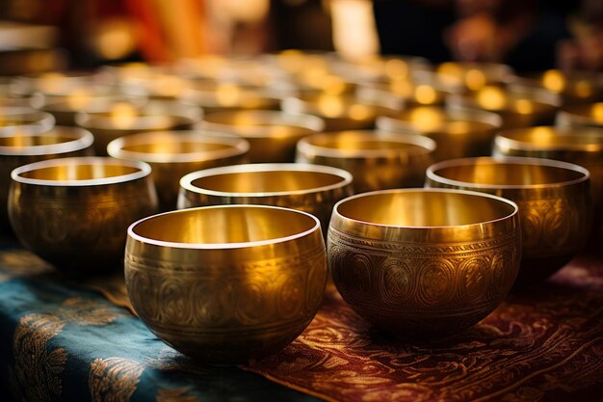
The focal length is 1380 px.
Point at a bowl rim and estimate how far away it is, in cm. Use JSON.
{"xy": [222, 245], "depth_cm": 87.1}
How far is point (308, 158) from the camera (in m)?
1.217
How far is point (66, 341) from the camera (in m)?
0.980
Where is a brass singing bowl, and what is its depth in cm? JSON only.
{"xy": [225, 279], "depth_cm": 86.8}
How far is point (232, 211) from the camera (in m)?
0.994
